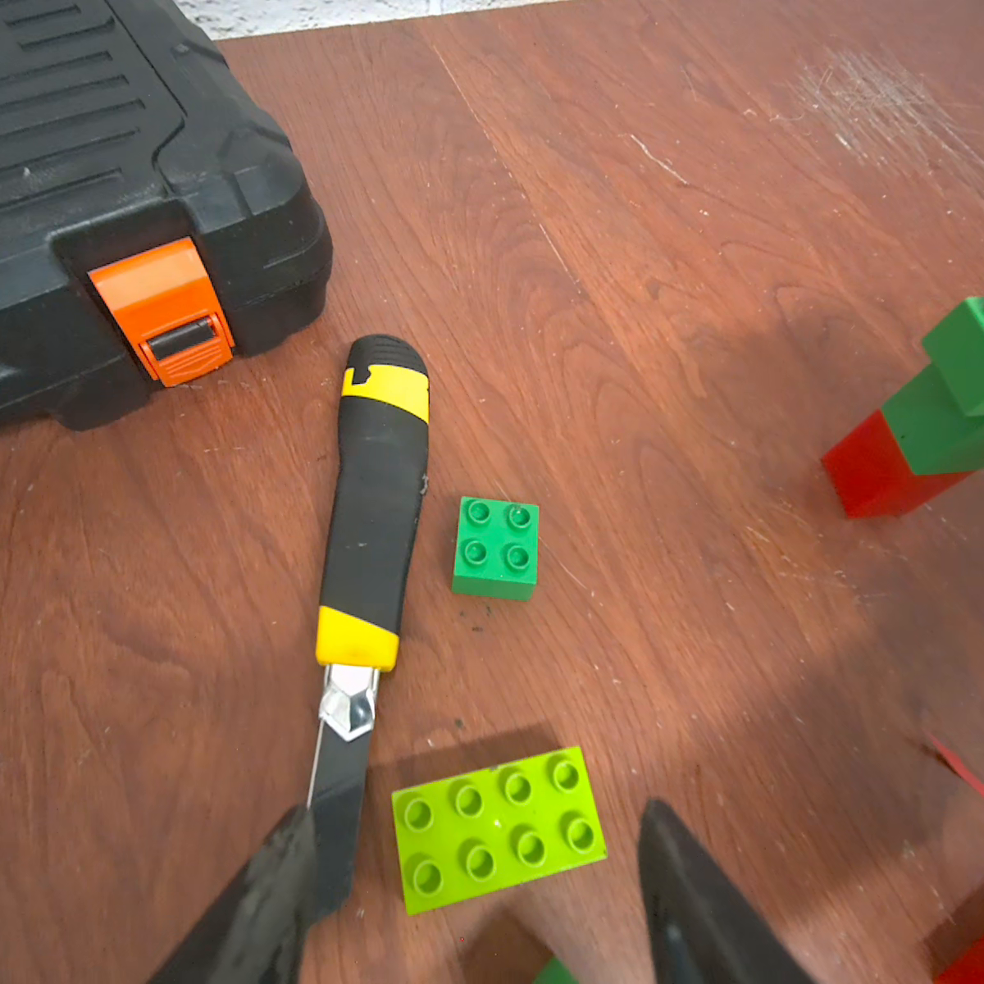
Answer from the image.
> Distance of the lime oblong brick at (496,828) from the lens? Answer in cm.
I'd say 17 centimetres.
